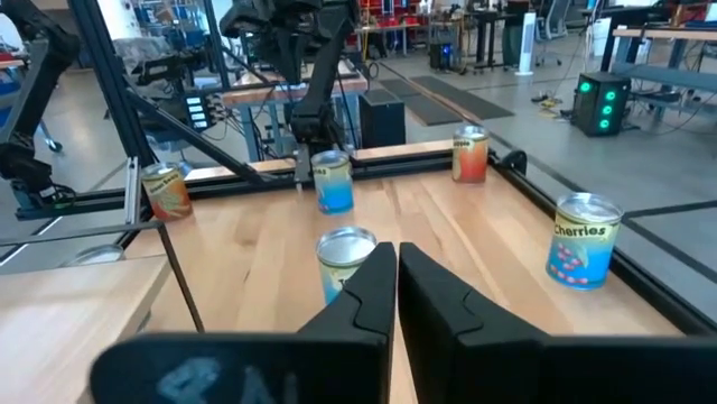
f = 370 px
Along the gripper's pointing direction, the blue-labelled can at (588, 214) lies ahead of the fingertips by 0.285 m.
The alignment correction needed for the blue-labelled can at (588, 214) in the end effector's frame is 0.250 m right and 0.104 m down.
